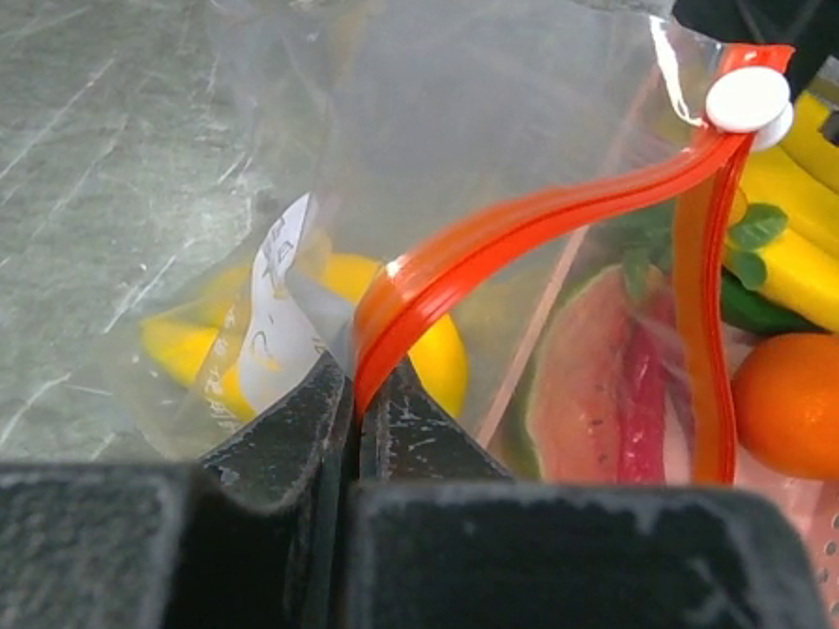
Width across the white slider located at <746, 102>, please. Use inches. about 0.7 in
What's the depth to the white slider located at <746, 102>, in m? about 0.148 m
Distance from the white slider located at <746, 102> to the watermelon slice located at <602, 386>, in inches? about 10.1 in
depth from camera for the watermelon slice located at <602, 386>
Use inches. about 15.1 in
